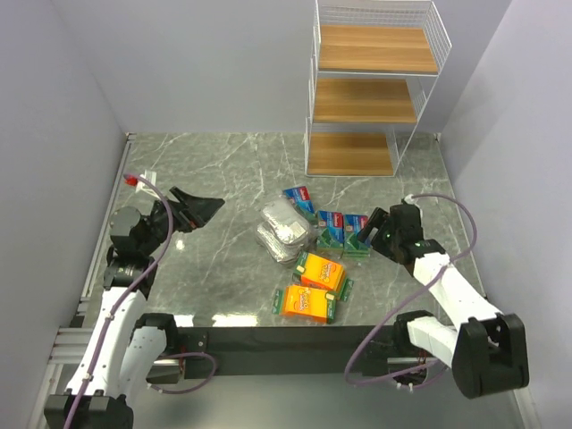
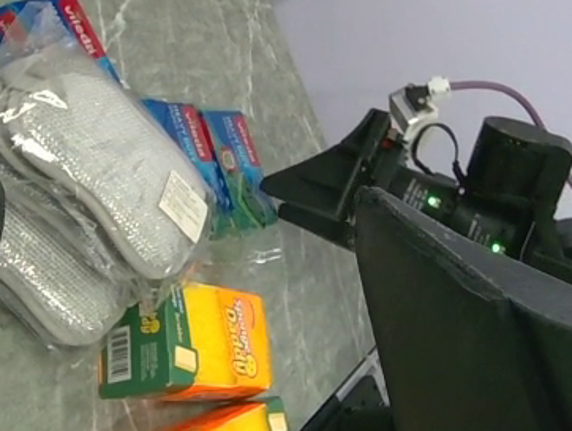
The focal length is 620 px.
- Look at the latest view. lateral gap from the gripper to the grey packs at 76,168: Left by 63 mm
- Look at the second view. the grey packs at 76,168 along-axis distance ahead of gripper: 116 mm
